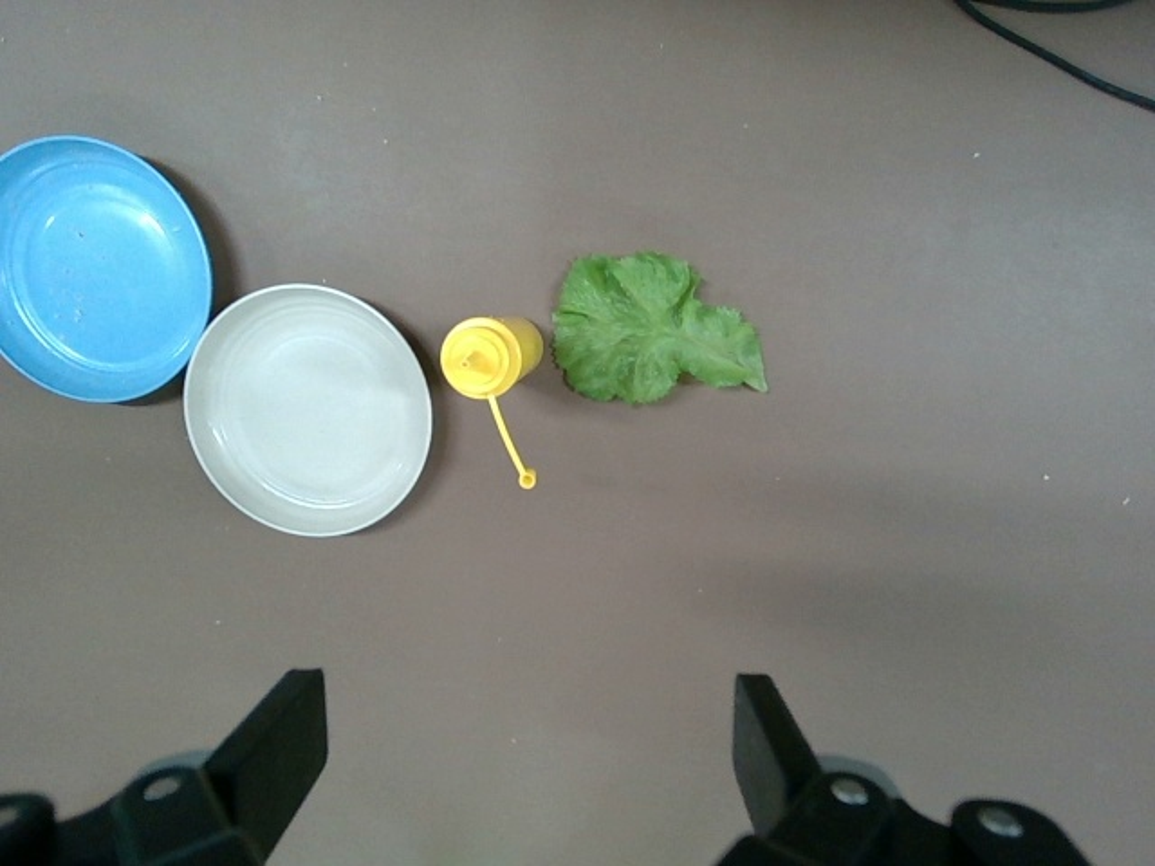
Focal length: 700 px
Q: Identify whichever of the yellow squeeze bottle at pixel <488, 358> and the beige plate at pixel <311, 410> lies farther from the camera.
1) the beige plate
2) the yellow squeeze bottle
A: 1
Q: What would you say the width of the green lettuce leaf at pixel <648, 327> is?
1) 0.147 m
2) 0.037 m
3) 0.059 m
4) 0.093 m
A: 1
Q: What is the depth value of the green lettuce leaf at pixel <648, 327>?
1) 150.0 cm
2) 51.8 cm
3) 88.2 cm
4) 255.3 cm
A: 2
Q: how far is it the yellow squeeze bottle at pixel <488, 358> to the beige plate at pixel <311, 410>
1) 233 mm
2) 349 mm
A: 1
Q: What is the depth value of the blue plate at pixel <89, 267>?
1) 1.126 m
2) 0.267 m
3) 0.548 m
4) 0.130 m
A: 3
